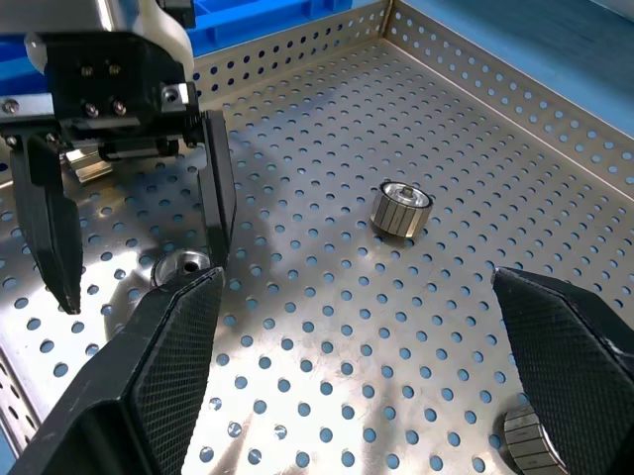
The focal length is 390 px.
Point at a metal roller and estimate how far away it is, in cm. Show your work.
Position in the image: (401, 208)
Endpoints: (375, 200), (426, 219)
Size in the image = sqrt((426 - 375)^2 + (219 - 200)^2) = 54 px
Real size ≈ 3.4 cm
Distance = focal length * real size / size in the image = 390 * 3.4 / 54 = 24.6 cm
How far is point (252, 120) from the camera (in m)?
0.301
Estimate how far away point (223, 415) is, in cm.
18.2
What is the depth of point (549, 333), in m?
0.077
